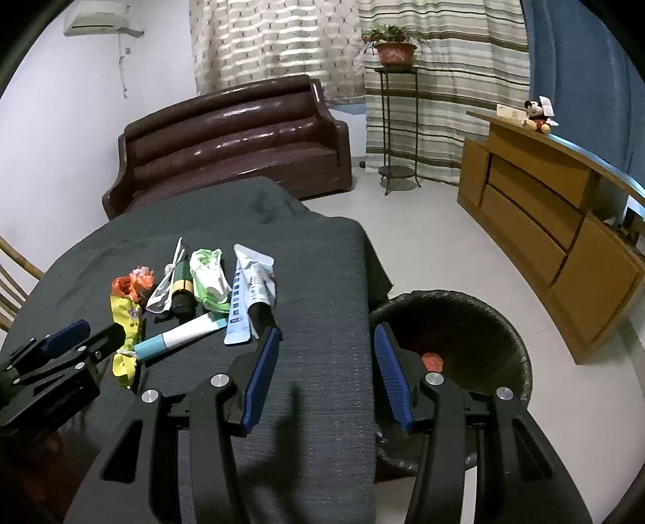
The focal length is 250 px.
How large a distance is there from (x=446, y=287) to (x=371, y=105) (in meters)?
1.635

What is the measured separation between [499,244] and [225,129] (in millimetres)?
2110

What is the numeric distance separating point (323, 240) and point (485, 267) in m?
1.085

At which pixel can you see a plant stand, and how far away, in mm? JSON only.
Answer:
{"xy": [395, 120], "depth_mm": 1607}

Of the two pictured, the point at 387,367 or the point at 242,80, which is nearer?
the point at 387,367

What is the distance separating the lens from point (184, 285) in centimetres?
19.7

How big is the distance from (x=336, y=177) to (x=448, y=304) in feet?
5.001

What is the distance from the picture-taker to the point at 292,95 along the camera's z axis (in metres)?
1.675

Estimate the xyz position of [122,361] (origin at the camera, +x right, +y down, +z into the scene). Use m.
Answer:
(-0.165, 0.072, 0.139)

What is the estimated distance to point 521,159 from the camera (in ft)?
2.436

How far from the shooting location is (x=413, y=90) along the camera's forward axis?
136.3 centimetres

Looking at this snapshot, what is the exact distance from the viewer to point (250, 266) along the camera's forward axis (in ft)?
0.628

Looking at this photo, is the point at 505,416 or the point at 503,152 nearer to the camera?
the point at 505,416

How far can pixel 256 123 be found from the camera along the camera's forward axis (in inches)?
67.42

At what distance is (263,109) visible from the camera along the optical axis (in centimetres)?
165.3

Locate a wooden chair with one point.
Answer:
(9,281)

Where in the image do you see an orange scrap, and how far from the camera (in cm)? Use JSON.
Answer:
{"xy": [433, 360], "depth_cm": 34.8}

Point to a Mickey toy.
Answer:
[538, 115]

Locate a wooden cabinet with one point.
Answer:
[556, 225]

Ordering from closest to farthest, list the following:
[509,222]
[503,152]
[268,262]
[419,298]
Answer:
1. [268,262]
2. [419,298]
3. [503,152]
4. [509,222]

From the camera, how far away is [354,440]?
11.2cm

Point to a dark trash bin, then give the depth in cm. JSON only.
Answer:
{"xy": [483, 322], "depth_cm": 28.0}

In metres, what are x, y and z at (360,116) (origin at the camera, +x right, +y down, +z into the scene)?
(0.302, -1.366, 1.853)
